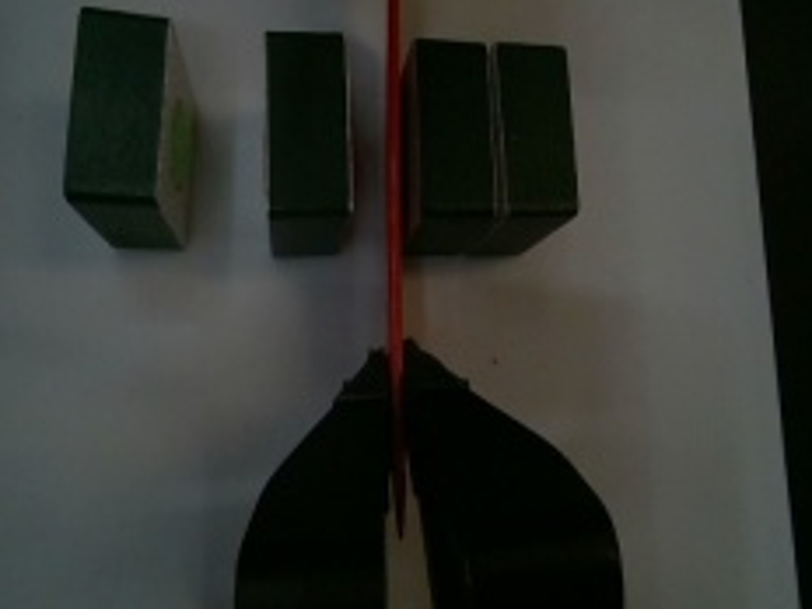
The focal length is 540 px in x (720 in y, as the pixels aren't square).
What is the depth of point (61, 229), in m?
0.14
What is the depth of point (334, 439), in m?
0.10
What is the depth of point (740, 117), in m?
0.16
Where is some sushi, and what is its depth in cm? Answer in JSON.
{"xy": [320, 134], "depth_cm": 11.3}
